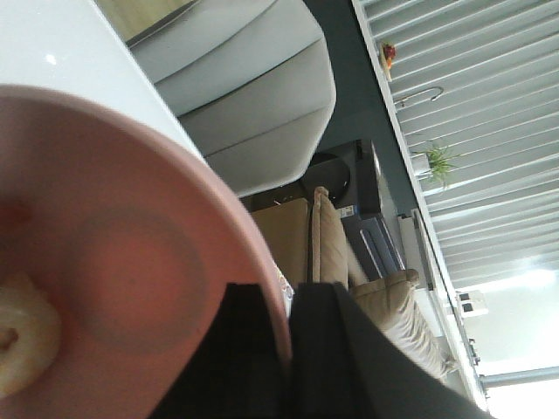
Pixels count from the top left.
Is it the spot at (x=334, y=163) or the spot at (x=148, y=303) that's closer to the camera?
The spot at (x=148, y=303).
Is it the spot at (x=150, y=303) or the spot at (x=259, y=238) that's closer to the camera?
The spot at (x=259, y=238).
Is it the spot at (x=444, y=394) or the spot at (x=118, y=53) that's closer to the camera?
The spot at (x=444, y=394).
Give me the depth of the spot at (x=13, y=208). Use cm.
15.3 centimeters.
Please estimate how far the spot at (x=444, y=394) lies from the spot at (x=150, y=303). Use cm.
12.2 centimeters.
